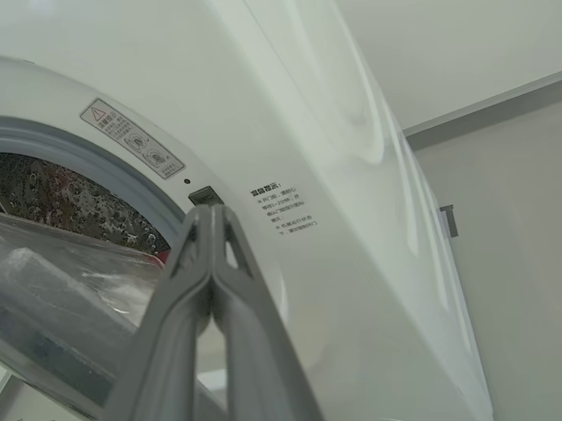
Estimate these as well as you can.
I'd like to know how much farther point (x=441, y=328) is than point (x=305, y=260) from where the camera is. Give it in cm. Format: JSON

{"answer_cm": 11.0}

Where in the image do you see the white washing machine, and how far from the camera (in cm)? Format: JSON

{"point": [182, 30], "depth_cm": 19.4}

What is the true 3D distance from point (x=250, y=119) to point (x=436, y=367) in cm? Format: JSON

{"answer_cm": 28.2}

